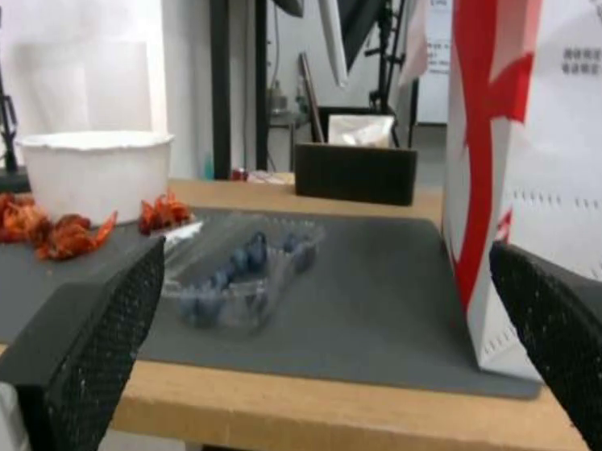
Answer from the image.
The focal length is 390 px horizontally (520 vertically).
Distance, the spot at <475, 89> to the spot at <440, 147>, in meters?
roughly 2.646 meters
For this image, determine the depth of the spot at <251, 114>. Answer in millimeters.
roughly 1434 millimeters
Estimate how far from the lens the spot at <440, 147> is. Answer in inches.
roughly 109.6 inches
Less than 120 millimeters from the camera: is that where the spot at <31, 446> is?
yes
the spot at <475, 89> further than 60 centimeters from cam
no
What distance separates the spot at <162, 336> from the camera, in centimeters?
roughly 30.2 centimeters
